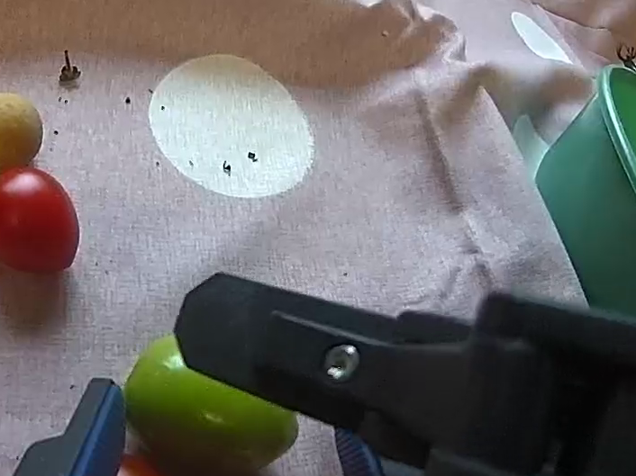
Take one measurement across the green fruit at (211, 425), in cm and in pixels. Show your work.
Actual size ≈ 3.9 cm
Endpoints: (130, 373), (268, 462)
Apparent size = sqrt((268 - 130)^2 + (462 - 373)^2) = 164 px
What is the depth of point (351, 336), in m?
0.075
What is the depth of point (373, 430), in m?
0.067
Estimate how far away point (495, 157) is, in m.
0.218
